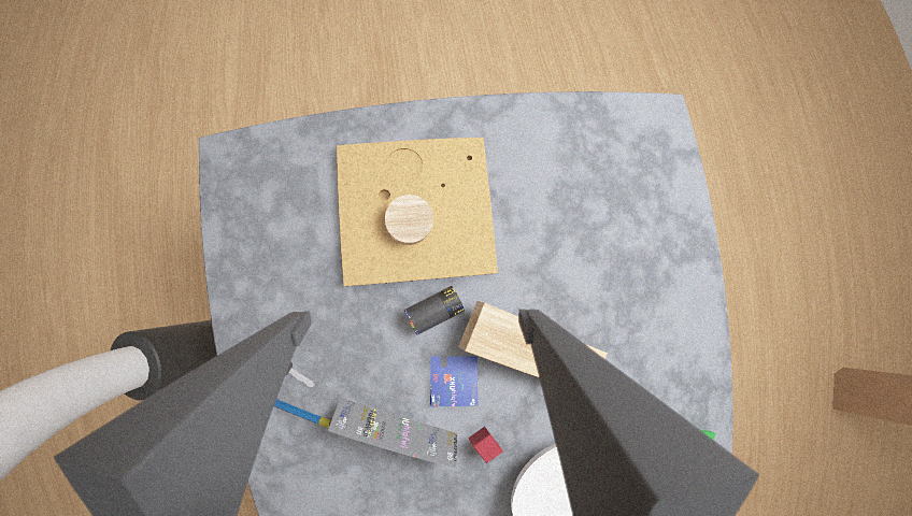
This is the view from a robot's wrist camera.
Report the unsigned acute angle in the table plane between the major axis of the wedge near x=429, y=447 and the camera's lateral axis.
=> 18°
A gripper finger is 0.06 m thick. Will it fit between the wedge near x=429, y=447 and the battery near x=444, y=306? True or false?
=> true
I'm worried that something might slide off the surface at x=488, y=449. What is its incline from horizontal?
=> 0°
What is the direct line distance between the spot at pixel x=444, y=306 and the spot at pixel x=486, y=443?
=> 0.17 m
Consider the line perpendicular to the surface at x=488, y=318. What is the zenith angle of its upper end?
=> 9°
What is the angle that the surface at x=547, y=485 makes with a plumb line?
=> 90°
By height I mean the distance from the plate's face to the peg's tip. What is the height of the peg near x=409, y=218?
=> 0.02 m
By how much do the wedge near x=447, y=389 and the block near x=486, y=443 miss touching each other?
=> 0.03 m
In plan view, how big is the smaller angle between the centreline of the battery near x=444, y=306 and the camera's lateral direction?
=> 27°
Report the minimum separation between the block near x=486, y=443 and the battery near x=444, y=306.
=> 0.14 m
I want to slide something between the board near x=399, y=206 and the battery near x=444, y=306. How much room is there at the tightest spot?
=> 0.01 m
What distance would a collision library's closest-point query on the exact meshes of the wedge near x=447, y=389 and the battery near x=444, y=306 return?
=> 0.03 m
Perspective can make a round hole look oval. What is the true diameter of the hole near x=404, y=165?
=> 0.04 m
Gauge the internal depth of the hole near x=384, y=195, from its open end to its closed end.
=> 0.01 m
